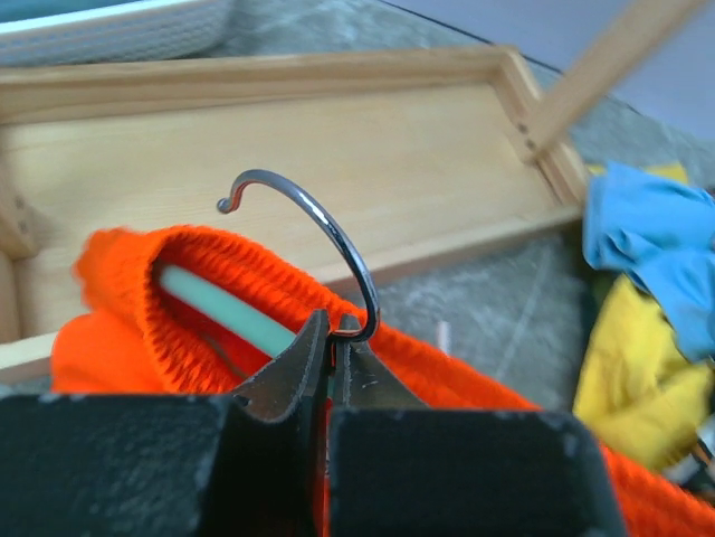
Q: Guess how far point (317, 50) is from the lens. Give it in cm.
A: 50.9
Q: Guess how far point (275, 75) is from the lens. Give it in cm.
A: 42.8
Q: Guess how far point (579, 340) is from the lens. Give it in cm.
A: 46.0
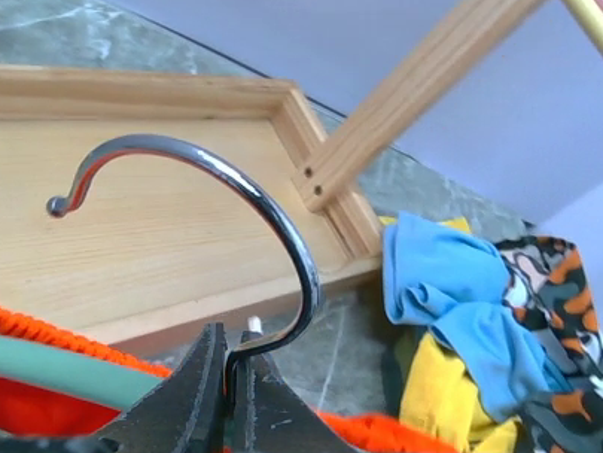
Q: Guess how far point (535, 111) is from the lens. Give it in cm.
A: 79.8
Q: Guess how far point (302, 221) is from the lens. Give it in cm.
A: 60.3
Q: Guess how far point (407, 331) is from the lens. Give it in cm.
A: 55.3
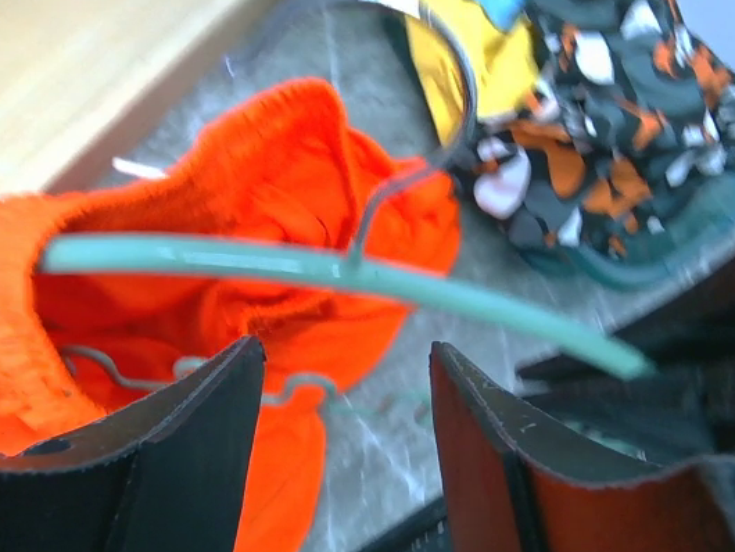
Q: Guess how far the shorts @ (247, 187) is from the lens. Give it in cm.
A: 31.5
Q: Guess how far the patterned garment @ (620, 106) is from the lens. Give it in cm.
A: 31.3
Q: Guess how far point (512, 533) is from the lens. Give it in cm.
A: 6.5
